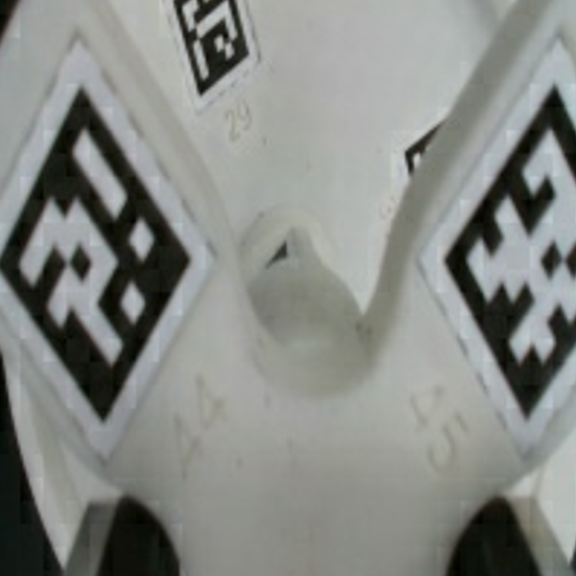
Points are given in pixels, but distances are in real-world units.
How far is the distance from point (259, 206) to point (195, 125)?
0.083 ft

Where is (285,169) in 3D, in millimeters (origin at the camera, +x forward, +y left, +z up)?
(159, 1, 23)

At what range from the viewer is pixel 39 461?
0.17 meters

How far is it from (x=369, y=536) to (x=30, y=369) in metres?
0.05

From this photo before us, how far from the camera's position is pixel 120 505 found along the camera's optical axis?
0.07 meters

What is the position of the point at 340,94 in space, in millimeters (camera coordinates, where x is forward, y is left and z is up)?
(171, -19, 41)

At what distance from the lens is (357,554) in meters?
0.06

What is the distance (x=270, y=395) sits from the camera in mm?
60

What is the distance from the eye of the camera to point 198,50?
15.8 centimetres

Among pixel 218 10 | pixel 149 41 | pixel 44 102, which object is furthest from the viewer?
pixel 218 10

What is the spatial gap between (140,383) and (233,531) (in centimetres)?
1.7

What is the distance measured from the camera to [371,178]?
6.28 inches

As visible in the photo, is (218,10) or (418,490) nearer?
(418,490)

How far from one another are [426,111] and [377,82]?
0.02 m

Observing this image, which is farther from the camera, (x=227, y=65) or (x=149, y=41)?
(x=227, y=65)

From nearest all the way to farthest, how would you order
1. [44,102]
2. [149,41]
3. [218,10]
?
[44,102]
[149,41]
[218,10]

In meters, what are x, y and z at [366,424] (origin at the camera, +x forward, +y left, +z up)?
(0.060, -0.010, -0.010)

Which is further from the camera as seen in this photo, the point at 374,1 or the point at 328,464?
the point at 374,1

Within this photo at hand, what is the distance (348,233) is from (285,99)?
4.2cm

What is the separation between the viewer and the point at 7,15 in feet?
0.52

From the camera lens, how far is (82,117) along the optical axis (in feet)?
0.17

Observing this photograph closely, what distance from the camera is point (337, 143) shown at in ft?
0.56
